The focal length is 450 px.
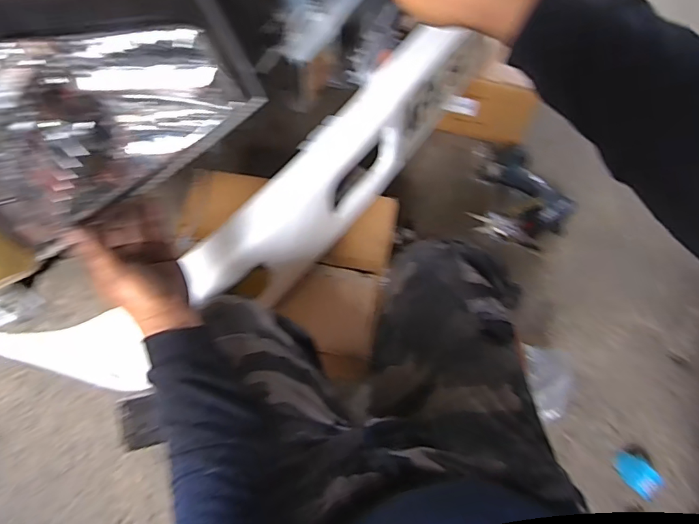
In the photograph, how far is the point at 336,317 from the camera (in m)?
0.828

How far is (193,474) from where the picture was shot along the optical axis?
40.9 cm

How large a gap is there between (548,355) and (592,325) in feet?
0.542

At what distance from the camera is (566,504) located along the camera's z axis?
0.473 metres

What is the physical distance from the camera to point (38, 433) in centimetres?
89.6

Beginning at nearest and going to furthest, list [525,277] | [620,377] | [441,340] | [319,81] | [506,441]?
1. [506,441]
2. [441,340]
3. [319,81]
4. [620,377]
5. [525,277]

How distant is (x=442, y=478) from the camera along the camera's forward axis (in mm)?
493

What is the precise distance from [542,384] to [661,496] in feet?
0.962

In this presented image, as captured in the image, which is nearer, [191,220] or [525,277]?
[191,220]

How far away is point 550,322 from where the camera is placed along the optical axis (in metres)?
1.035

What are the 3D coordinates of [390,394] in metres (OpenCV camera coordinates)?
(0.053, 0.173, 0.588)

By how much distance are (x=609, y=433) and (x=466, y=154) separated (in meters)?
0.734

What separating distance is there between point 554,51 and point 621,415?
911 millimetres

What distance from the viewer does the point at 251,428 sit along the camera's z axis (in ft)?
1.431

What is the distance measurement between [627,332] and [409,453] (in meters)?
0.726

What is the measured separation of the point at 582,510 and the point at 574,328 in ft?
1.987

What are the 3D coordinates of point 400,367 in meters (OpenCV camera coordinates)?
(0.067, 0.141, 0.597)

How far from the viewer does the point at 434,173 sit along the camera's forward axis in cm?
119.7

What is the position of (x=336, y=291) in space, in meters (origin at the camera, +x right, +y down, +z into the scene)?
(-0.025, 0.055, 0.836)

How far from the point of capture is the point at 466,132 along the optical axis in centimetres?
122.7

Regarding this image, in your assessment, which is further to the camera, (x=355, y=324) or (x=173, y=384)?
(x=355, y=324)

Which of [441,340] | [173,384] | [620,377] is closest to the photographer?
[173,384]

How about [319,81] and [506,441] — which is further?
[319,81]
